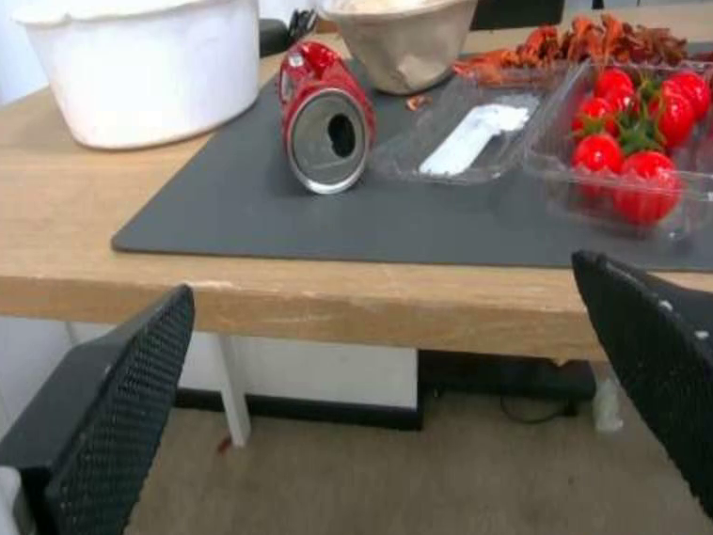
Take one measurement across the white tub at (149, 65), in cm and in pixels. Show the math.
Actual size ≈ 18.6 cm
Edge pixels: (50, 82), (258, 48)
Size in pixels = √((258 − 50)² + (82 − 48)²) = 211 px
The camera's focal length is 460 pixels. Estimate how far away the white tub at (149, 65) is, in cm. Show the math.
Distance = focal length × actual size / size in pixels = 460 × 18.6 / 211 = 40.5 cm
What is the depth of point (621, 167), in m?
0.250
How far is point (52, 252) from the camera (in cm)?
28.8
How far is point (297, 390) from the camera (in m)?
1.205
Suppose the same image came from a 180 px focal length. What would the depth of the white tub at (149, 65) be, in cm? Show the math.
Distance = focal length × actual size / size in pixels = 180 × 18.6 / 211 = 15.9 cm
